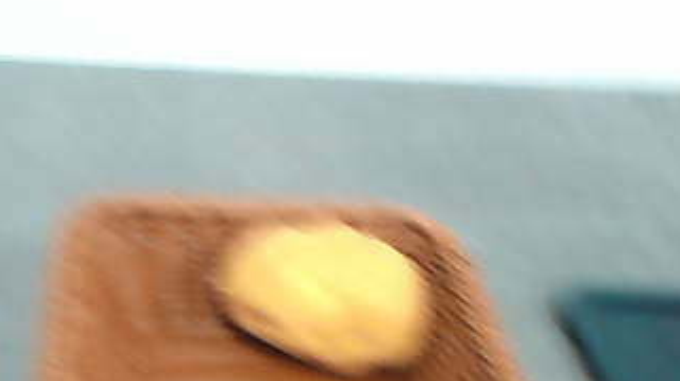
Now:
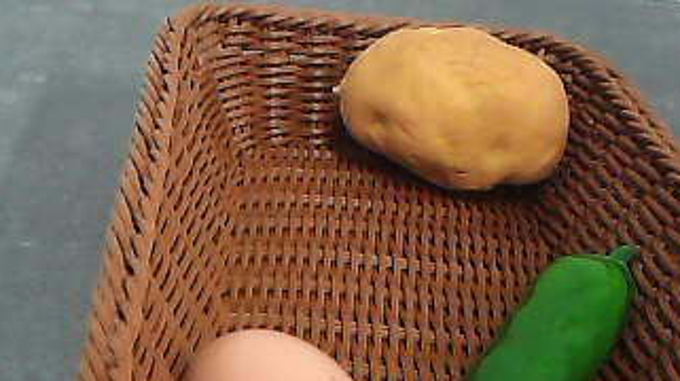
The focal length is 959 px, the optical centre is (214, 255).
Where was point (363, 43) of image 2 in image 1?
[246, 233]
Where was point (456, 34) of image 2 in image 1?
[321, 242]
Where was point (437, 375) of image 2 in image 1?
out of view
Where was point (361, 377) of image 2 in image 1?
out of view
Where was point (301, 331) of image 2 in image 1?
out of view
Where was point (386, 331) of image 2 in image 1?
out of view
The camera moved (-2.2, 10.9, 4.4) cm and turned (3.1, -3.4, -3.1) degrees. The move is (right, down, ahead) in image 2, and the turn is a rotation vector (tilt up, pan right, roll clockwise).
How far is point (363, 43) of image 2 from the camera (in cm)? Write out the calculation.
In image 1: (246, 233)
Lens distortion: small
Corrected for the turn = (246, 233) rotated by (-3.1, 3.4, 3.1) degrees = (303, 288)
Parallax in y = 288 - 43 = 245 px
Pixels from centre = 288 - 255 = 33 px
Depth = (focal length · move down - pixels from centre · move ahead) / parallax = (959 · 10.9 - 33 · 4.4) / 245 = (10453.1 - 145.2) / 245 = 10307.9 / 245 = 42.1 cm
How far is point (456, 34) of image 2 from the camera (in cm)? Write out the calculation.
In image 1: (321, 242)
Lens distortion: small
Corrected for the turn = (321, 242) rotated by (-3.1, 3.4, 3.1) degrees = (378, 301)
Parallax in y = 301 - 34 = 267 px
Pixels from centre = 301 - 255 = 46 px
Depth = (focal length · move down - pixels from centre · move ahead) / parallax = (959 · 10.9 - 46 · 4.4) / 267 = (10453.1 - 202.4) / 267 = 10250.7 / 267 = 38.4 cm
